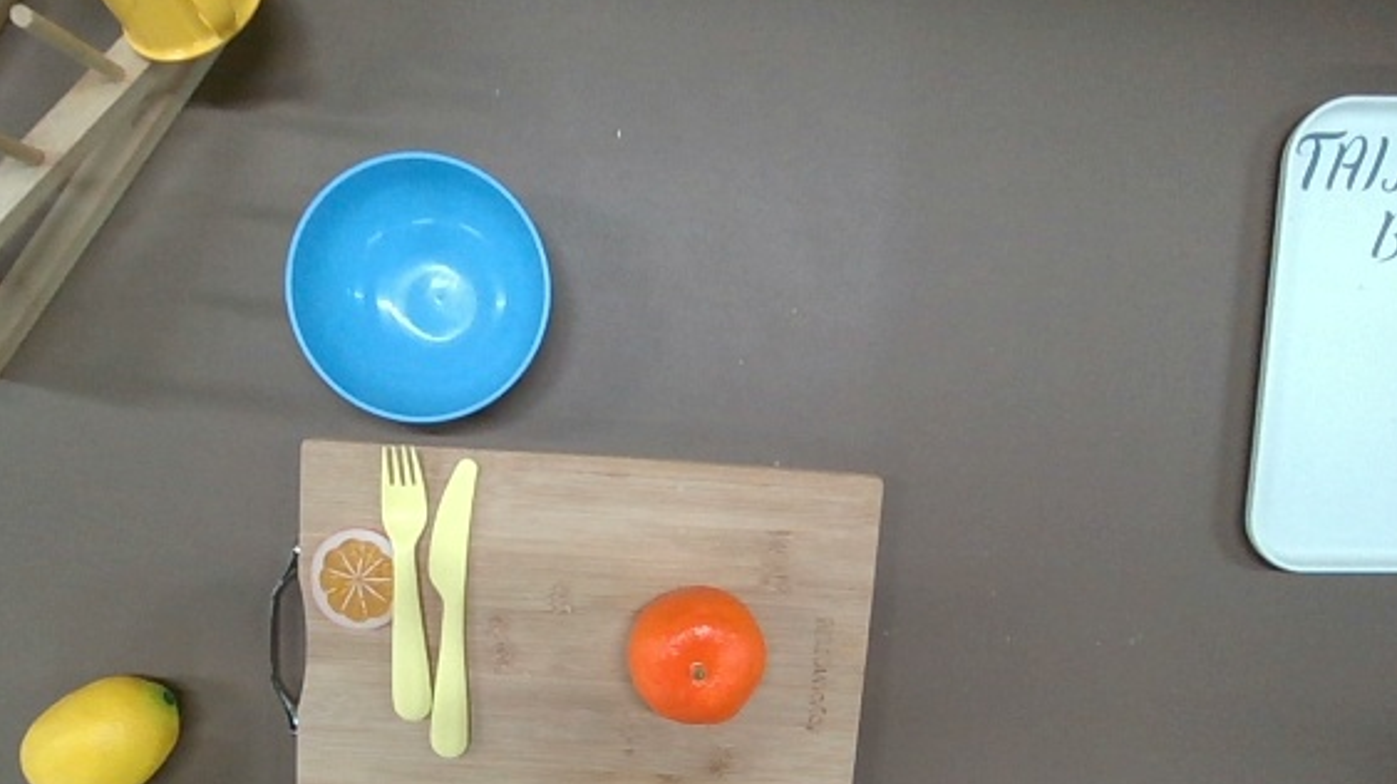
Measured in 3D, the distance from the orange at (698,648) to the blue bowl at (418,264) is 0.26 m.
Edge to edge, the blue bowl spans 0.13 m.
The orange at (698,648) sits 0.50 m from the camera.
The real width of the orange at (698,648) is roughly 0.07 m.
